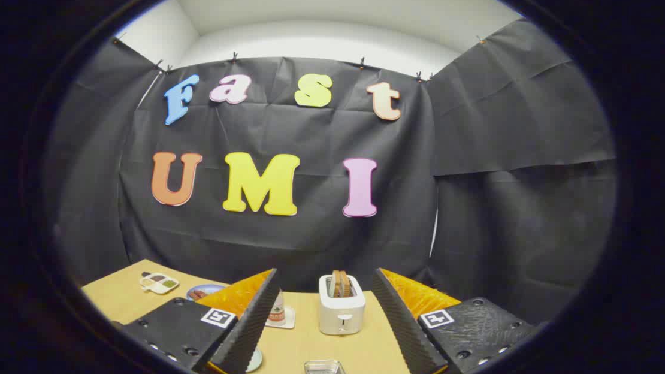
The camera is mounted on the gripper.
sensor-to-small can @ (277,310) distance (inches): 16.0
greater camera distance (the blue plate @ (205,289), the white toaster @ (341,312)): blue plate
direct distance the blue plate @ (205,289)–the small can @ (277,310) (inches): 14.6
range to the spot at (338,264) (inches): 32.9
camera depth of the spot at (218,175) (inches): 29.5
